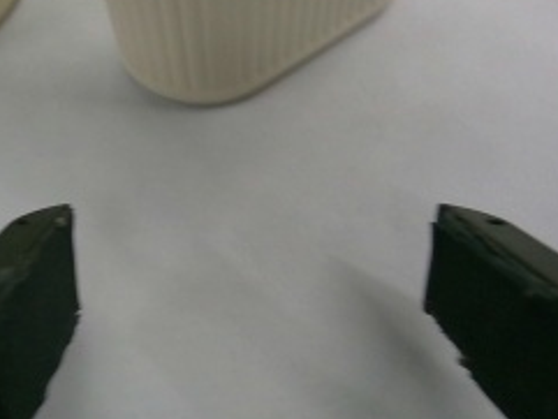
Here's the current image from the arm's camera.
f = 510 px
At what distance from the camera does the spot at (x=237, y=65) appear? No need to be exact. approximately 136 millimetres
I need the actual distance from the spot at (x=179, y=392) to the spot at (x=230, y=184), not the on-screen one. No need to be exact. approximately 55 millimetres
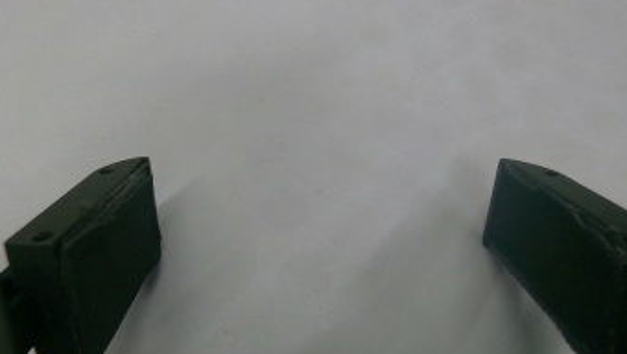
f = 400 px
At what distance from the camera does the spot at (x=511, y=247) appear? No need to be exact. approximately 86 millimetres
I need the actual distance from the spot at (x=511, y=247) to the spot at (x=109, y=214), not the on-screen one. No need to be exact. approximately 80 millimetres
